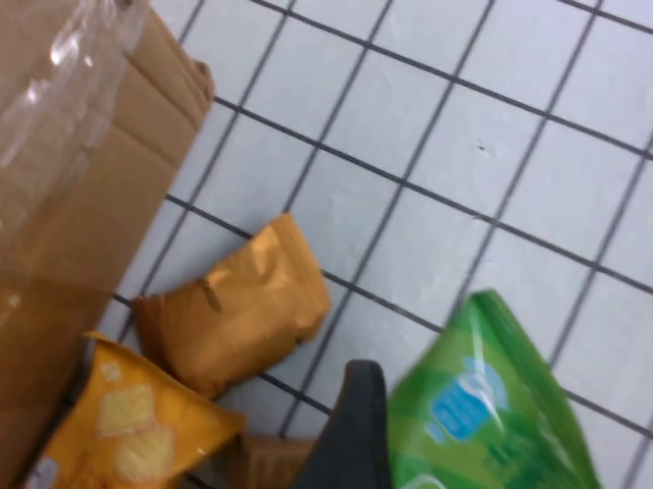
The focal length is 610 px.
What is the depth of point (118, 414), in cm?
22.4
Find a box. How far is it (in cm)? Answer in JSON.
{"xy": [66, 260], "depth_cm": 20.7}
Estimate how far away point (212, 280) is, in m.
0.227
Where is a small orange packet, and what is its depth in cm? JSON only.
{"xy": [218, 330], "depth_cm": 22.6}
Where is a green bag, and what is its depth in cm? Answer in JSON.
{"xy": [482, 418], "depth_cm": 13.6}
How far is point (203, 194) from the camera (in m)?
0.260
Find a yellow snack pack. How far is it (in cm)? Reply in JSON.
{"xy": [139, 428], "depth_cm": 22.3}
